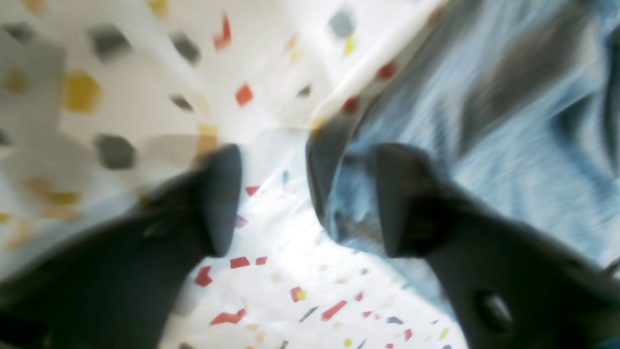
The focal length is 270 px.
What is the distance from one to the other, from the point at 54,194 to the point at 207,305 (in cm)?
8.9

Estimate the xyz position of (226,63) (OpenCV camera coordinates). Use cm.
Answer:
(-3.5, -4.8, 11.5)

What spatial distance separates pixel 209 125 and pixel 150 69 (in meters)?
0.030

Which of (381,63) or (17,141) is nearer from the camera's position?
(17,141)

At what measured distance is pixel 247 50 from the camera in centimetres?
11.6

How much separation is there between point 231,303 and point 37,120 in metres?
0.123

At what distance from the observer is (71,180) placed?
0.110 meters

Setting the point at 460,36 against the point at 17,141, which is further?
the point at 460,36

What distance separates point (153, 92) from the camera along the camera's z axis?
110mm

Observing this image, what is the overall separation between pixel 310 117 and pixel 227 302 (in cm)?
11.4

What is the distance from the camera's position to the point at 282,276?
16.2cm

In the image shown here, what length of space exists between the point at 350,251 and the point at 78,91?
159mm

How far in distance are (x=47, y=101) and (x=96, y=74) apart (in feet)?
0.065

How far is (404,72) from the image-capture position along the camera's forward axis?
0.429ft

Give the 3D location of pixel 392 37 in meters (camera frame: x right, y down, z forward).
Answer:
(0.042, -0.070, 0.136)

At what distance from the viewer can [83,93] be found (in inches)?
4.01

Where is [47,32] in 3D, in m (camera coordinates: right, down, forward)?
(-0.091, -0.049, 0.092)

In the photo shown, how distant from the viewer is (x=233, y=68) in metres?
0.117

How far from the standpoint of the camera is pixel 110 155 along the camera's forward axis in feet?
0.368

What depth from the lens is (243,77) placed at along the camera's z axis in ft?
0.392
